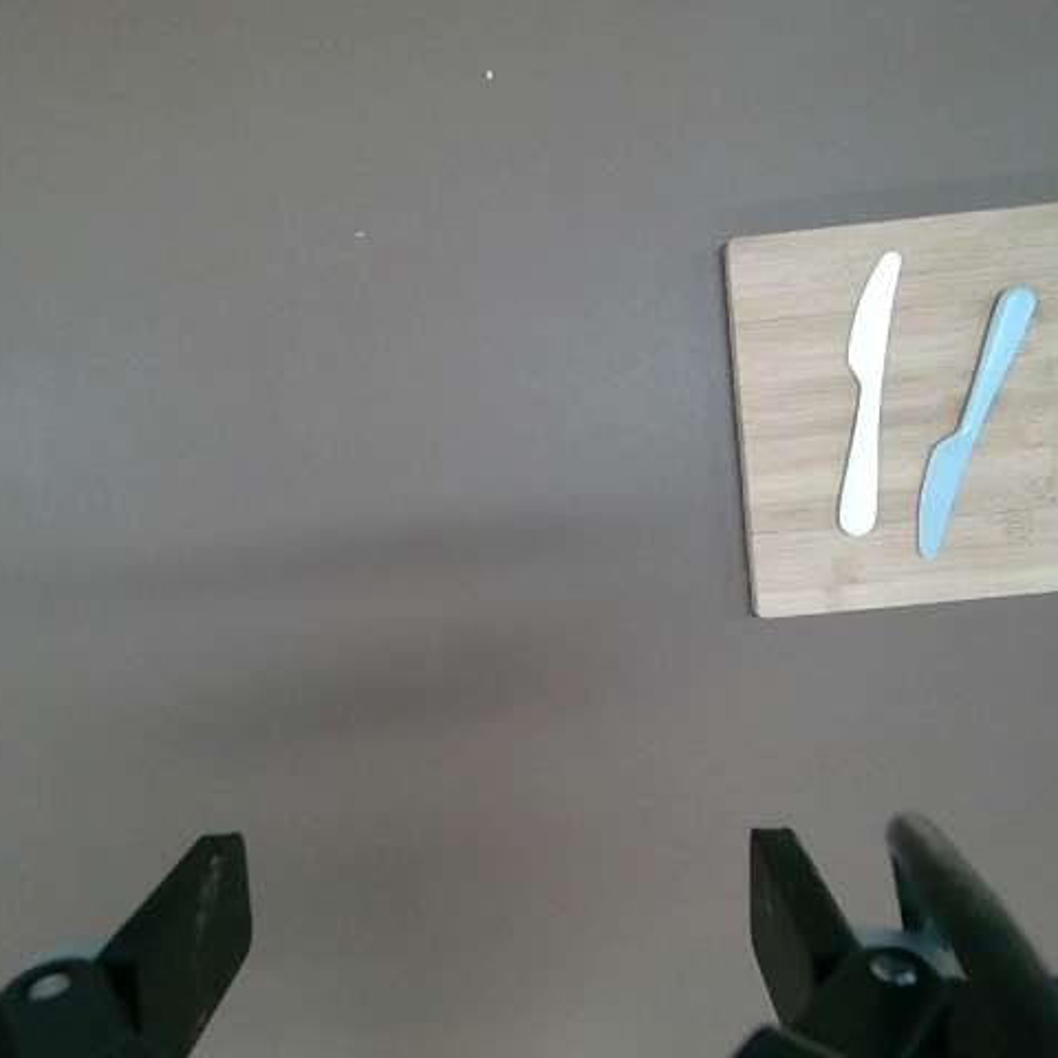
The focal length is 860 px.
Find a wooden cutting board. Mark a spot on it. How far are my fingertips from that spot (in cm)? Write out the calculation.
Where the fingertips would meet: pixel (498, 843), depth: about 16.4 cm
Wooden cutting board: pixel (1056, 512), depth: about 52.9 cm
Forward = object depth - fingertip depth = 52.9 - 16.4 = 36.5 cm
Right of the fingertips: about 32.4 cm
Down from the fingertips: about -7.2 cm
Distance = sqrt(forward^2 + right^2 + down^2) = sqrt(36.5^2 + 32.4^2 + (-7.2)^2) = 49.3 cm
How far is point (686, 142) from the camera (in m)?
0.53
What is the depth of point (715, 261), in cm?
53.2
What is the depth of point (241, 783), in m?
0.58
